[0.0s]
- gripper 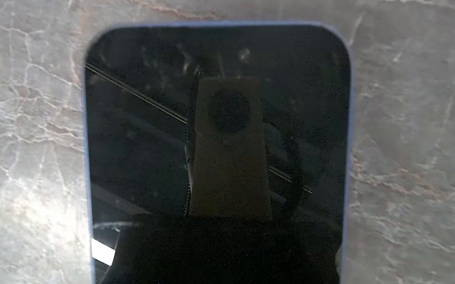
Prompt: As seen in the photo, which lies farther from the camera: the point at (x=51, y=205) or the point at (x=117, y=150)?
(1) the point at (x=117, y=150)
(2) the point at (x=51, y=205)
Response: 2

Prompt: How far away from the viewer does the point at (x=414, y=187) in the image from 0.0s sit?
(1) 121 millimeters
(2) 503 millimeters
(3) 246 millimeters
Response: 1

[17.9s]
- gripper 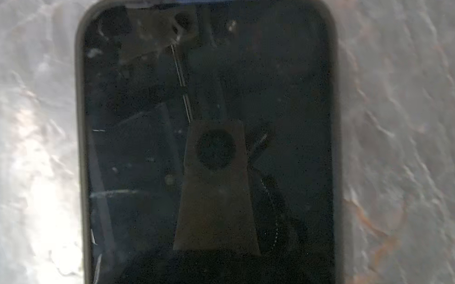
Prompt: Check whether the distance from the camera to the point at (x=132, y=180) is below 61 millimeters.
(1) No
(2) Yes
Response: 1

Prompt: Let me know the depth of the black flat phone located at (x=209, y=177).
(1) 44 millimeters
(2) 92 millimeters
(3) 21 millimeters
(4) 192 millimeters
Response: 2

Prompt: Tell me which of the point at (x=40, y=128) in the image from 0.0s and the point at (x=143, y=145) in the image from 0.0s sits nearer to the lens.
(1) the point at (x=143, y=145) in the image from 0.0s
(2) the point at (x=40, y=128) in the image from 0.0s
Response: 1

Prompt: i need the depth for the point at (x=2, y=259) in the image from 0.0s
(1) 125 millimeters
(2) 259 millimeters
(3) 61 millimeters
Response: 1

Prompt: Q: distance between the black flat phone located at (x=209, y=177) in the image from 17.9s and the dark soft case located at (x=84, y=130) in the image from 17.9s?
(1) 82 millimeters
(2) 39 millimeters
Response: 2

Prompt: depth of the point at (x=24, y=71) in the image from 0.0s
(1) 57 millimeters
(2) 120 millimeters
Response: 2

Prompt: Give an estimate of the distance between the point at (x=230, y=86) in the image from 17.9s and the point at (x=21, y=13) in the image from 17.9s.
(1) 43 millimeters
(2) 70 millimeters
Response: 2

